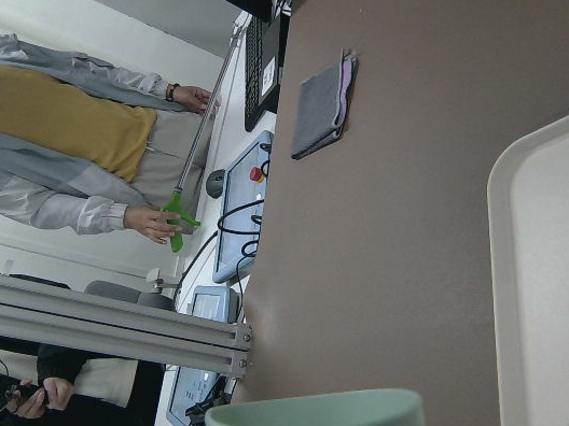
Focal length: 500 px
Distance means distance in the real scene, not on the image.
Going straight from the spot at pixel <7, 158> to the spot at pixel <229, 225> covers sixty-eight centimetres.
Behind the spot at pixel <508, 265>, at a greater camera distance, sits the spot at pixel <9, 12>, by one hundred seventy-seven centimetres.
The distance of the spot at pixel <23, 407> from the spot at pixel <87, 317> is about eighty-three centimetres.
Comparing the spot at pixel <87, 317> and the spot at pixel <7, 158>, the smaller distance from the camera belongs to the spot at pixel <87, 317>.
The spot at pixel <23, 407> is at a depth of one hundred twenty-two centimetres.
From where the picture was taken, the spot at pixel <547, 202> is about thirty-five centimetres away.
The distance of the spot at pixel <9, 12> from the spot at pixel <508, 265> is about two hundred forty centimetres.
